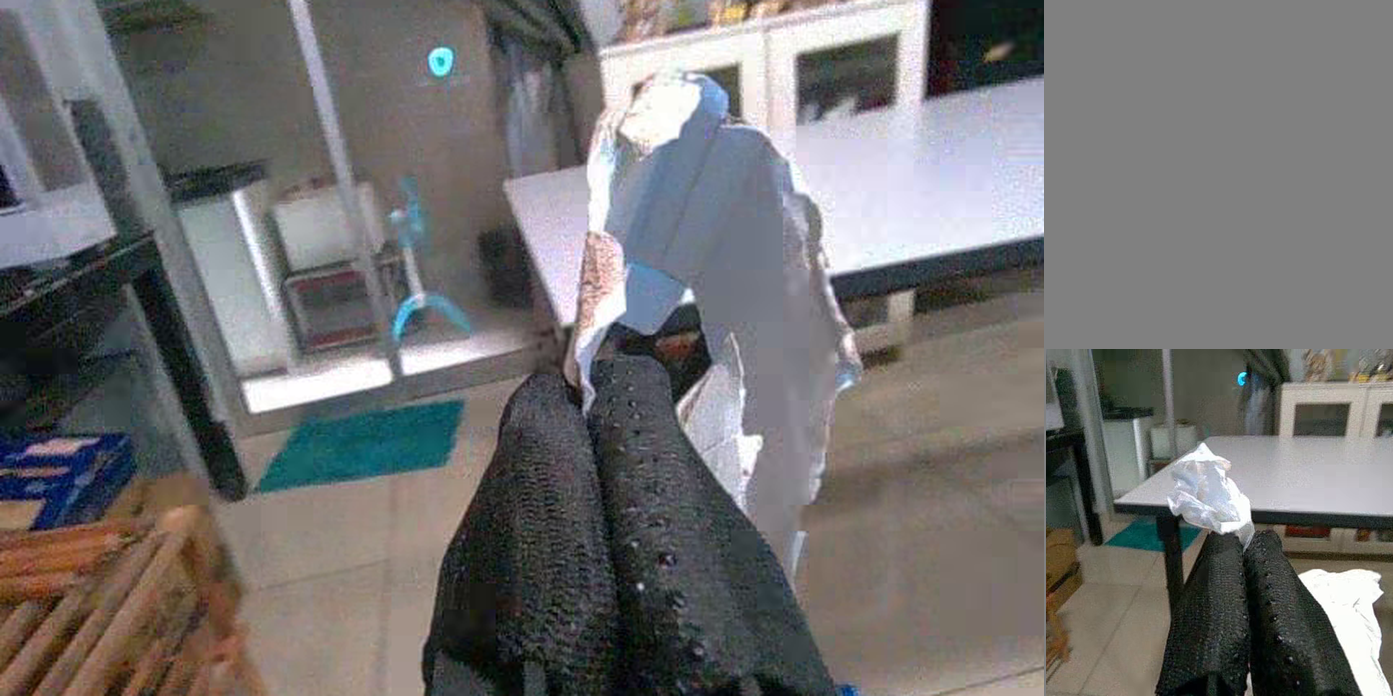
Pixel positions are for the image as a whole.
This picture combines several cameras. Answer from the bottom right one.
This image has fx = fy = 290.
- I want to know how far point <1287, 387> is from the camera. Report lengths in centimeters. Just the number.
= 121.1
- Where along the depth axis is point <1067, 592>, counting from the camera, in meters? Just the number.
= 1.246
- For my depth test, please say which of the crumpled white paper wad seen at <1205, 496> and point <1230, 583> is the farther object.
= crumpled white paper wad seen at <1205, 496>
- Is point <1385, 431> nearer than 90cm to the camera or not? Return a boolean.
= False
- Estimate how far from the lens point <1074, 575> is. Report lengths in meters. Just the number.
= 1.285
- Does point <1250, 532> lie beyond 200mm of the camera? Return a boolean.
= False
